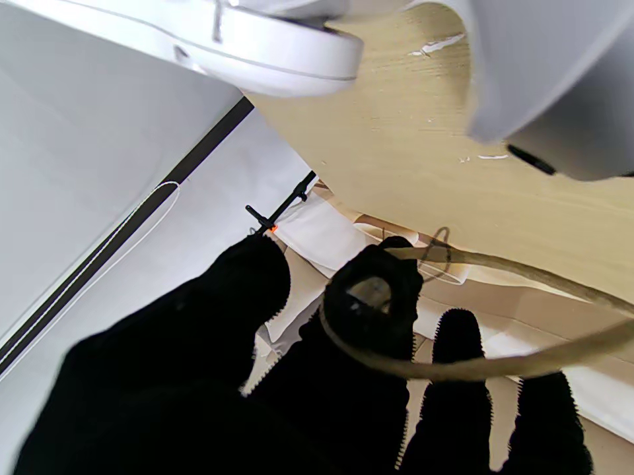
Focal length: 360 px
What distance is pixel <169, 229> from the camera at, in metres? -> 1.020 m.
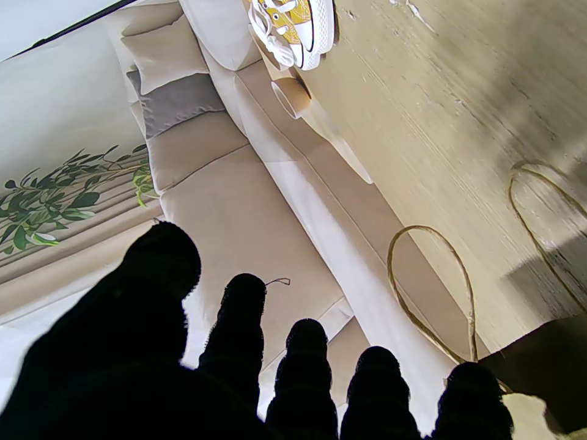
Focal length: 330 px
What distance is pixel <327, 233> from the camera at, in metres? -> 0.542 m.
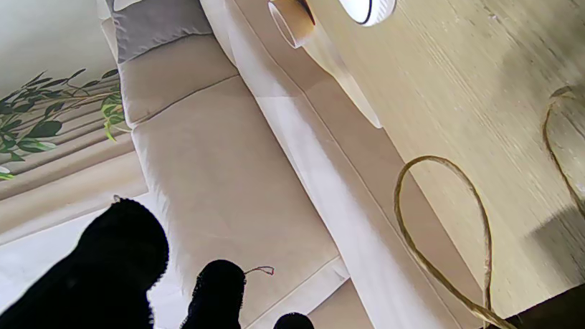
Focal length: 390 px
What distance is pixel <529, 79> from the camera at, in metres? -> 0.256 m.
